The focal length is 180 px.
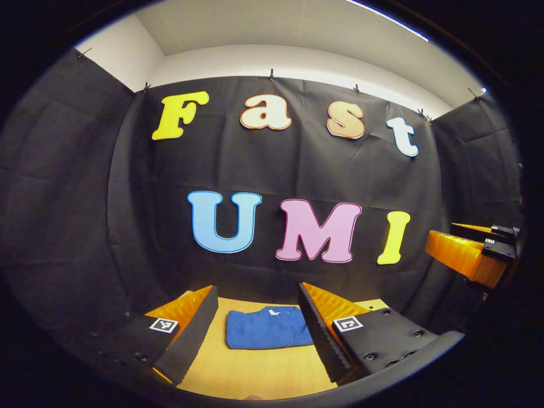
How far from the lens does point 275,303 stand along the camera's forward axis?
79.2cm

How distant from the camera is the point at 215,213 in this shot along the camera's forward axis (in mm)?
759

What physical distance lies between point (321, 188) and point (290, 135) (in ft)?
0.961

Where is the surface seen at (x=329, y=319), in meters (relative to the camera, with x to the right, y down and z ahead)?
(0.035, 0.074, 0.080)

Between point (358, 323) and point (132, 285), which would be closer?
point (358, 323)

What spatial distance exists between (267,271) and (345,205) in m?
0.487

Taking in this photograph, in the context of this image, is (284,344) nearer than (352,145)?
Yes

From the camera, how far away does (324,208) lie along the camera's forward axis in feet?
2.457

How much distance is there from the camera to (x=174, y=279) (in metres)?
0.774

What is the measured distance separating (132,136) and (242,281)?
105.9 cm

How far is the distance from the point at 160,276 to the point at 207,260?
12.90 inches

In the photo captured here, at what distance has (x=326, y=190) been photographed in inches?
29.26

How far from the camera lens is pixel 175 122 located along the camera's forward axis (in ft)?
2.412

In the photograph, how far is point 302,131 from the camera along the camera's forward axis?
724mm

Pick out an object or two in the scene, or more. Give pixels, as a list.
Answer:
- wooden table (256,370)
- blue garment (265,327)

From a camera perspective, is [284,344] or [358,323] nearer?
[358,323]

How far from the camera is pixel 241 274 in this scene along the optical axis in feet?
2.561

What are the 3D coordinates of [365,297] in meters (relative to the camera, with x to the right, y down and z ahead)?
(0.522, 0.568, 0.768)
